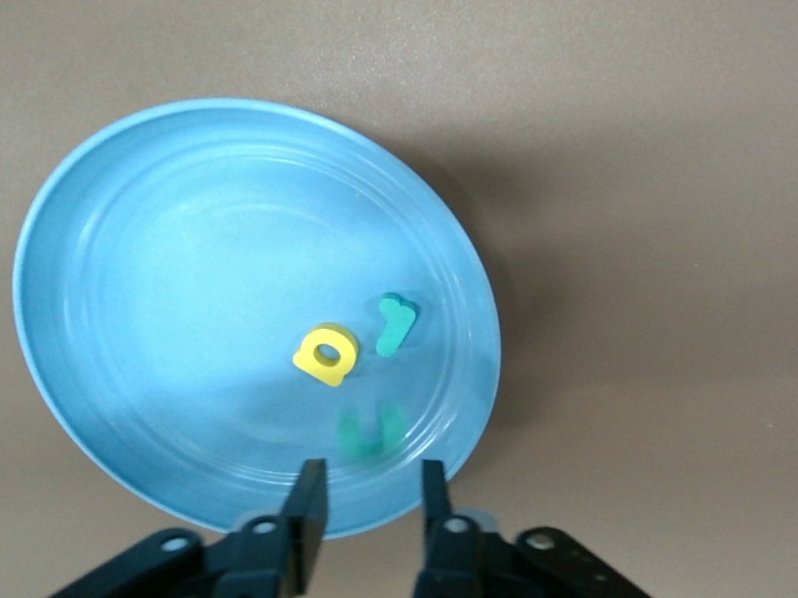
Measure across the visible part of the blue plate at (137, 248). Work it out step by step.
Real span: about 19.2 cm
Edge pixels: (12, 300), (498, 333)
Apparent span = sqrt((498 - 12)^2 + (333 - 300)^2) = 487 px
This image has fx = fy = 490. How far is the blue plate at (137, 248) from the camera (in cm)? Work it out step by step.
Distance from the camera = focal length * real span / apparent span = 490 * 19.2 / 487 = 19.3 cm
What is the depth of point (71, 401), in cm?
21.2
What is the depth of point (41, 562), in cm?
27.1
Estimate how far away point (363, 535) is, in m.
0.258
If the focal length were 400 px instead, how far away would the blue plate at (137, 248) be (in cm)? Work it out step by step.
Distance from the camera = focal length * real span / apparent span = 400 * 19.2 / 487 = 15.8 cm
